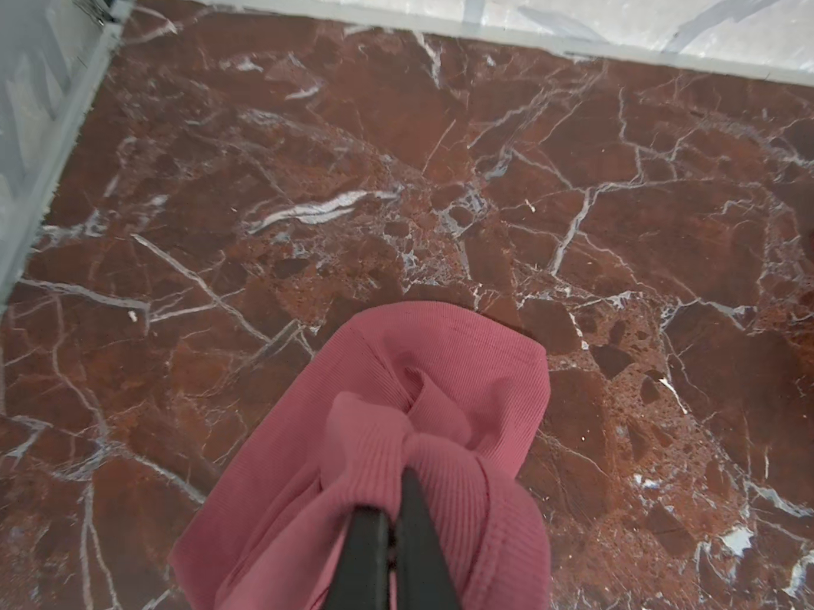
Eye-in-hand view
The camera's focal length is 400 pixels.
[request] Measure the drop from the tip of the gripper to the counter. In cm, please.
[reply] 19.7
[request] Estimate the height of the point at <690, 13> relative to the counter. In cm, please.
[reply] 2.1
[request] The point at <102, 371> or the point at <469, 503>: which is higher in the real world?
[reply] point at <469, 503>
